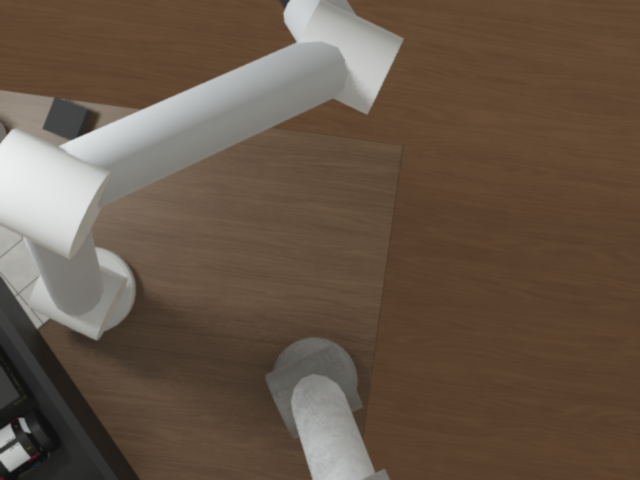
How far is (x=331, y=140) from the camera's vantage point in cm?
200.7

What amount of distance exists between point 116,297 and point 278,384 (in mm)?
211

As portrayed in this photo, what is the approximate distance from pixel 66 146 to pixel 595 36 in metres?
1.76

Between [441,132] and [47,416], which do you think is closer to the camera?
[47,416]

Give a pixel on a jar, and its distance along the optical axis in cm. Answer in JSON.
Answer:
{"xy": [26, 444], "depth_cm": 194.0}

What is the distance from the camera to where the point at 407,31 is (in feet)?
9.69

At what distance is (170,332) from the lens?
6.584 feet

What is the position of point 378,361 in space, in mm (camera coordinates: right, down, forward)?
(105, 218, 2955)

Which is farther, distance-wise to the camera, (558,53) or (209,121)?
(558,53)

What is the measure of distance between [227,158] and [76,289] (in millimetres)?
389

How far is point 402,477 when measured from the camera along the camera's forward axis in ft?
9.70

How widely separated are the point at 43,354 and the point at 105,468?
0.16 m

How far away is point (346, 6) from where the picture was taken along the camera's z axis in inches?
61.38

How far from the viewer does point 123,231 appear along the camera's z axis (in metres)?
2.01

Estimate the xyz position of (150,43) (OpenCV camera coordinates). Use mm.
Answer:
(-304, -353, 2954)

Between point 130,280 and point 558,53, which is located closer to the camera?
point 130,280

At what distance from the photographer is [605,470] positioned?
295.5 centimetres

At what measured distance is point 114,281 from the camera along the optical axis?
1.86 metres
